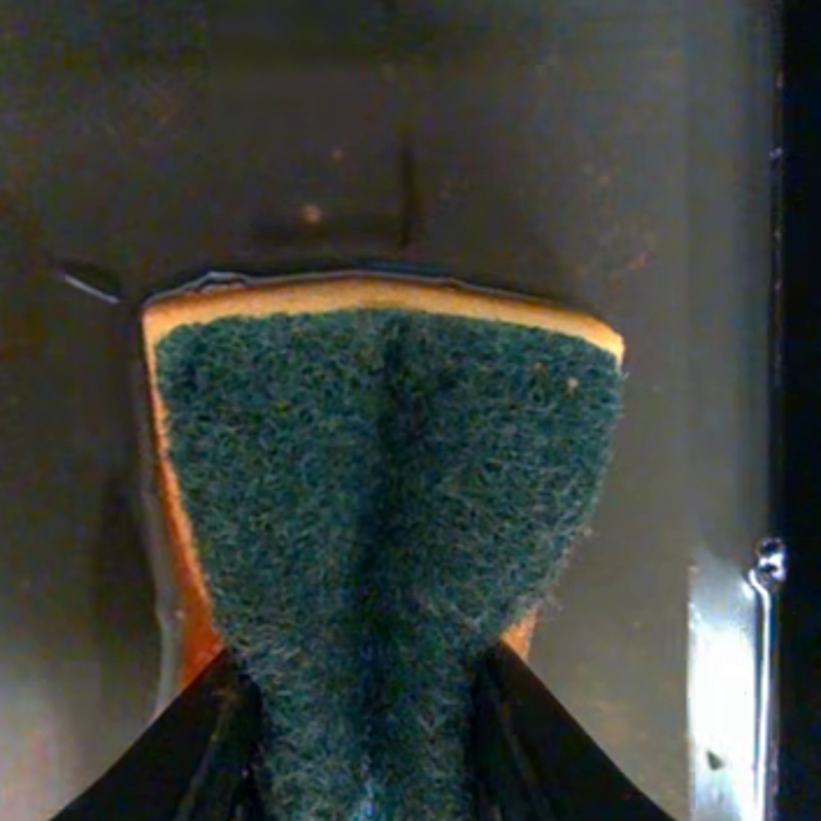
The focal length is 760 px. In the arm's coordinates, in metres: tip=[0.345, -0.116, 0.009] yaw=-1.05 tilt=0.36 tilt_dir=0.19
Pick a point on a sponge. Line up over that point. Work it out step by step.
Sponge: at (384, 503)
Going straight down, the gripper lands at: (359, 677)
Offset right in the image ≈ 0.002 m
Offset up in the image ≈ 0.024 m
Image right, in the arm's axes = (cos(yaw), sin(yaw)) = (cos(-1.05), sin(-1.05)) = (0.498, -0.867)
Image up, in the arm's axes = (-sin(yaw), cos(yaw)) = (0.867, 0.498)
Move = offset right · image right + offset up · image up = 0.002 · (0.498, -0.867) + 0.024 · (0.867, 0.498) = (0.022, 0.010) m
New position = tip + move = (0.345, -0.116) + (0.022, 0.010) = (0.367, -0.106) m
Length of the move = √(0.022² + 0.010²) = 0.024 m
Already lined up (within 0.02 m)? 0.024 ≥ 0.02, so no
